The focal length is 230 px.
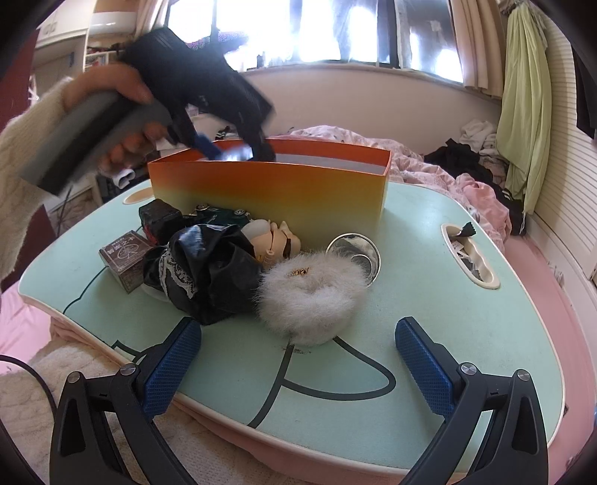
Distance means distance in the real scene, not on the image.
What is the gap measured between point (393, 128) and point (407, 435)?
1.417 metres

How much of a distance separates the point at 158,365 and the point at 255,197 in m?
0.134

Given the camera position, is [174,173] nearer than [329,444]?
No

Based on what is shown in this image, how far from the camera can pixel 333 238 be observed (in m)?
0.167

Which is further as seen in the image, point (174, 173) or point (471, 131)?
point (471, 131)

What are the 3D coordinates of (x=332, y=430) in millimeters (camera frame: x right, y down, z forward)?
(14, 74, 75)

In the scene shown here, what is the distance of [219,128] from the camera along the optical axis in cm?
136.0

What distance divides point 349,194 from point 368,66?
1377 millimetres

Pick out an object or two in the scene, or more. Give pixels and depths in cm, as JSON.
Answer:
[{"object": "black crumpled bag", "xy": [209, 272], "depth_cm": 11.1}, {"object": "doll", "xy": [276, 239], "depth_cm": 14.7}, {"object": "mint-green lap table", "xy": [448, 317], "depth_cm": 12.2}, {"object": "white fluffy pouch", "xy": [310, 295], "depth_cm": 10.8}, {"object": "small grey box", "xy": [125, 257], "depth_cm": 13.6}, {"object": "orange box", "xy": [269, 187], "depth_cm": 16.1}]

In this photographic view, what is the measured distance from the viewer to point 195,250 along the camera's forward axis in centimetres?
10.9

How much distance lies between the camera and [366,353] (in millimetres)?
107

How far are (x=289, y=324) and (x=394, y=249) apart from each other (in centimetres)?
12.6

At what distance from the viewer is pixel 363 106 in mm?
1109

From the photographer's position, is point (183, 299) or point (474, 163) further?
point (474, 163)

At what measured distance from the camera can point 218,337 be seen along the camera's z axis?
0.115 m

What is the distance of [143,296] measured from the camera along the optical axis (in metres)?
0.137

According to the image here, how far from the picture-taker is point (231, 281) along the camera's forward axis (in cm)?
11.1

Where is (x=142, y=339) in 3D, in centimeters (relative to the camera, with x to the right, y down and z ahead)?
(-9.3, 5.1, 10.8)
